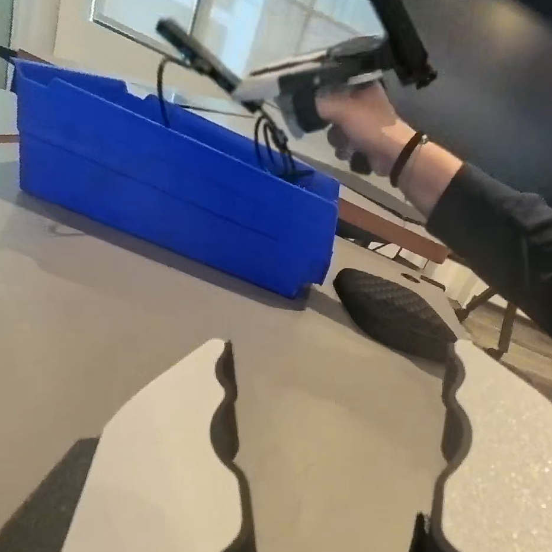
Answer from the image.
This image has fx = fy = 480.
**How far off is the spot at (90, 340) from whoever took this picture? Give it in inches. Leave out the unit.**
11.8

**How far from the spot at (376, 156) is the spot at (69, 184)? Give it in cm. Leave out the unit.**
28.2

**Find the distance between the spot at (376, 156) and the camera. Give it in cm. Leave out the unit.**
49.5

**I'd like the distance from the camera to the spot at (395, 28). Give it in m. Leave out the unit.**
0.451

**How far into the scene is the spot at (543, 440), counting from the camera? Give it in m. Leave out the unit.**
0.080

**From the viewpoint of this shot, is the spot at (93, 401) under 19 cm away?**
no

